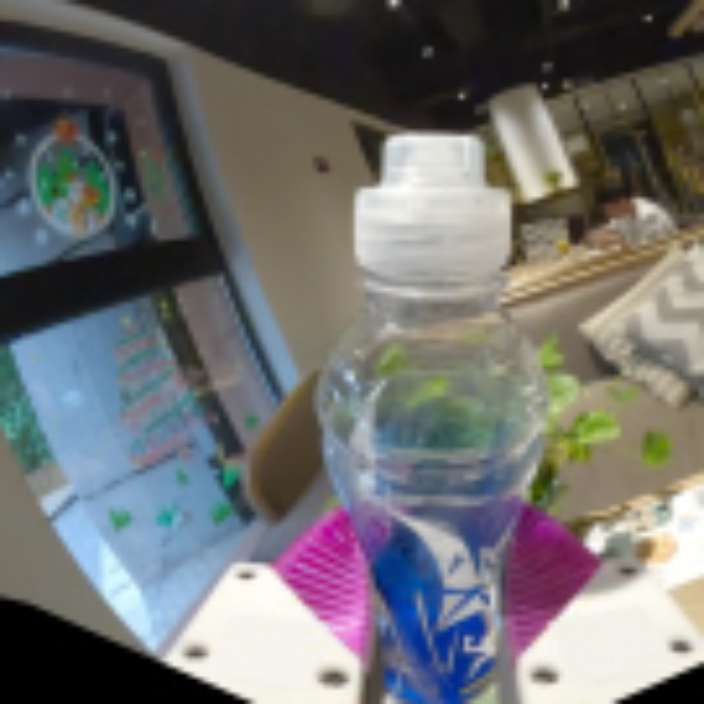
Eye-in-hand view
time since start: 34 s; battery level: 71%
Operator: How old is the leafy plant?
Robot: I can't tell its age from the photo.
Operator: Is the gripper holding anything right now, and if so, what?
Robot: Yes, it is holding a clear plastic bottle with a white cap and a blue label.
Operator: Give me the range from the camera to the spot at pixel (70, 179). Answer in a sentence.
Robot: Its depth is about 1.16 m.
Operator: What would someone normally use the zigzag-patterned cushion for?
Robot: It is normally used to make a seat more comfortable to sit on or lean against.
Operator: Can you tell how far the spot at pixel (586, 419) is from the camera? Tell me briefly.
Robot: 0.39 m or so.
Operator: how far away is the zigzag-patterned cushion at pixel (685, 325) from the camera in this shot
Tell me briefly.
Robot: Depth: 0.95 m.
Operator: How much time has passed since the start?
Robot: 34 seconds have passed since the start.
